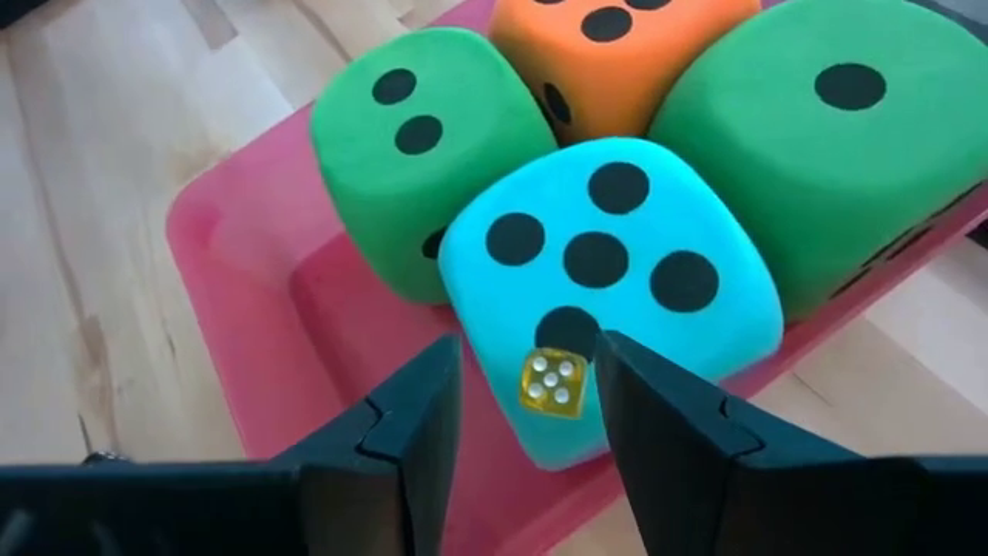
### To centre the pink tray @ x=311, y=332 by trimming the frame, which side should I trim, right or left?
right

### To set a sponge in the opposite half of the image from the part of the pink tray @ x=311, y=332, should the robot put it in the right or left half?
right

